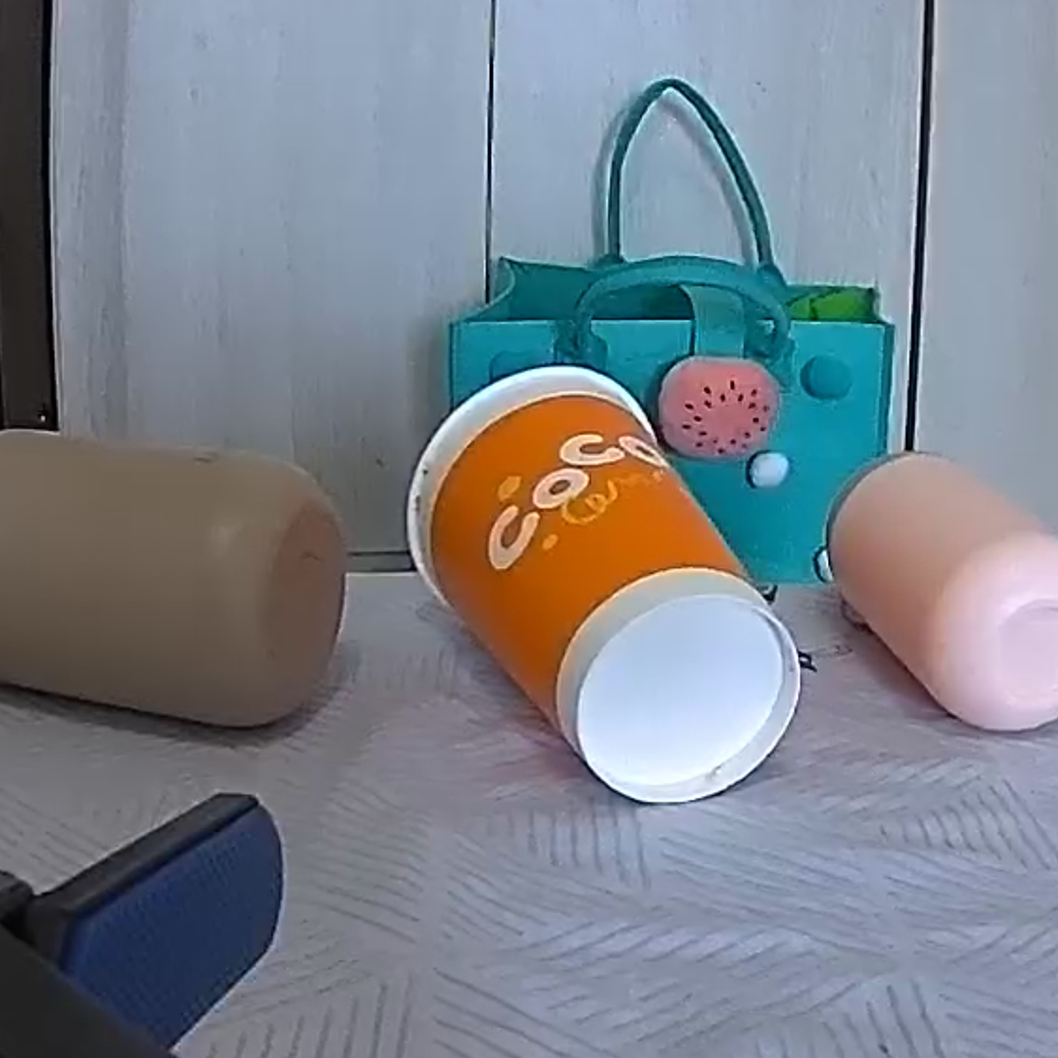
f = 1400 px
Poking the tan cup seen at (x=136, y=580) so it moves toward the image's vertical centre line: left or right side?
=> left
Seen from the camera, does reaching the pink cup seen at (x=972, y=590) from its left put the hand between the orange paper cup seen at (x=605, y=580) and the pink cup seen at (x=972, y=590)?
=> yes
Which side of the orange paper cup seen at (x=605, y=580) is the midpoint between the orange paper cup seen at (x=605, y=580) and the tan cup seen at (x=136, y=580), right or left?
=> left
